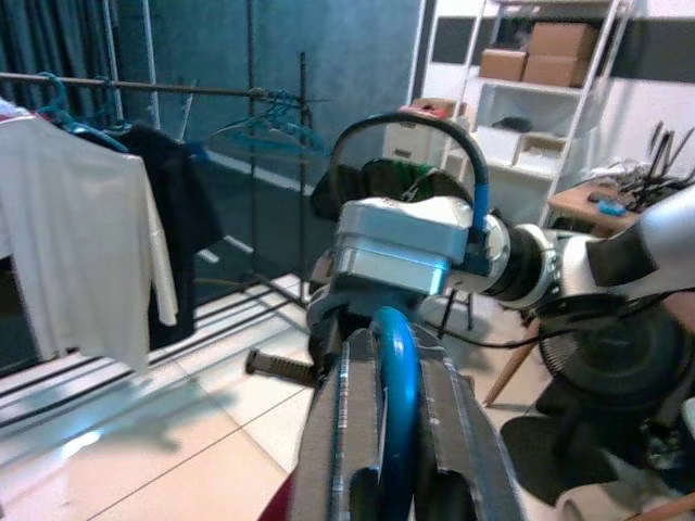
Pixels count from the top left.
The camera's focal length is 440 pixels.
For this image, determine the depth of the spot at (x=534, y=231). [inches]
approx. 15.6 in
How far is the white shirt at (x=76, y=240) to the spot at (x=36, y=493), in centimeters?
approx. 58.9 cm
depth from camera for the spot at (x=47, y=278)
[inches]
approx. 41.8 in
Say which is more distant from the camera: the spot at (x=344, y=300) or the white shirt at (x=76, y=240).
the white shirt at (x=76, y=240)
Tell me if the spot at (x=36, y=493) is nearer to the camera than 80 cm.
no
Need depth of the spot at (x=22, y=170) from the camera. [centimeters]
approx. 96.0 cm
